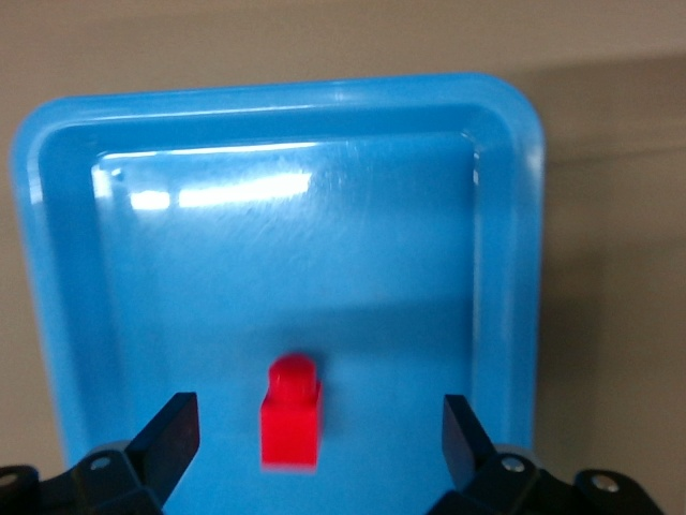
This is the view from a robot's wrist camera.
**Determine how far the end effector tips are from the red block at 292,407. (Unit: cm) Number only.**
6.0

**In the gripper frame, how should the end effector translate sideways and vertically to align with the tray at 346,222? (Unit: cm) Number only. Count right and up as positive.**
(1.0, 7.8)

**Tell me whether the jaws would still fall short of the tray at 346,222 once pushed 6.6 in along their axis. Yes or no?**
no

